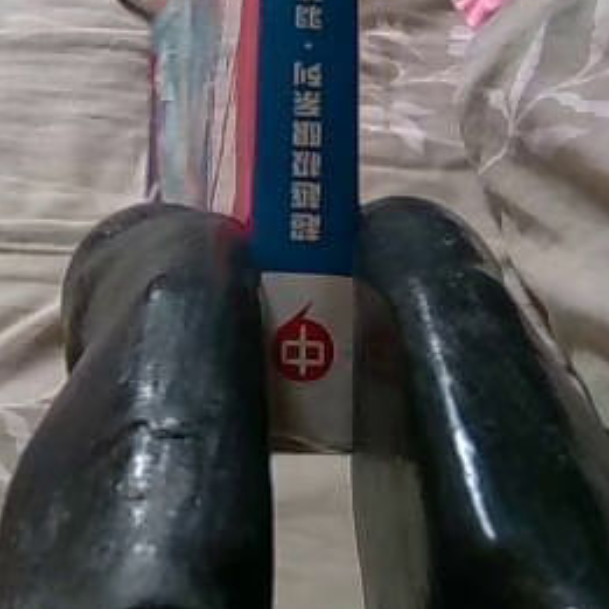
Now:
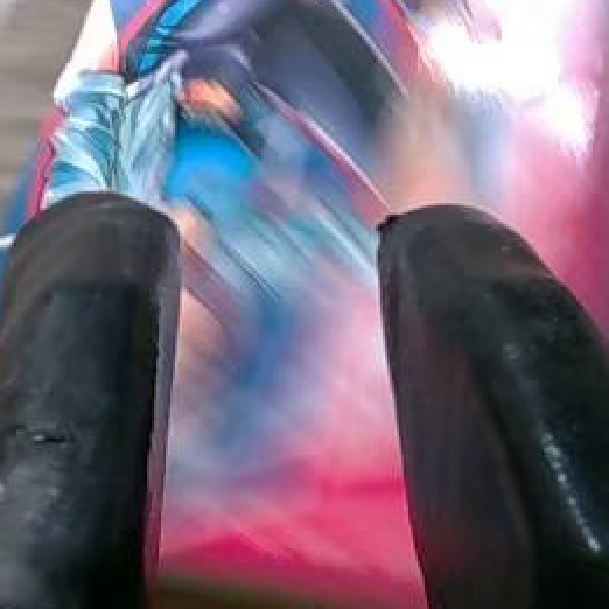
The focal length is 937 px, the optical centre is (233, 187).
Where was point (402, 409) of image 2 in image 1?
on the gripper
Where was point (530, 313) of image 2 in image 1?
on the gripper
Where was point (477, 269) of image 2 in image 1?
on the gripper
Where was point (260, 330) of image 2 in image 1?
out of view
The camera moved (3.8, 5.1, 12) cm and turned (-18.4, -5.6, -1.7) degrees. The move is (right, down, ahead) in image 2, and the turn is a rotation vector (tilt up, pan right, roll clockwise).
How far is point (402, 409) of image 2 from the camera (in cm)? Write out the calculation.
Same point in image 1: it moves with the camera, so can't triangulate
Estimated depth ≈ 9.0 cm
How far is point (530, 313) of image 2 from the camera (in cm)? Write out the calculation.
Same point in image 1: it moves with the camera, so can't triangulate
Estimated depth ≈ 7.1 cm
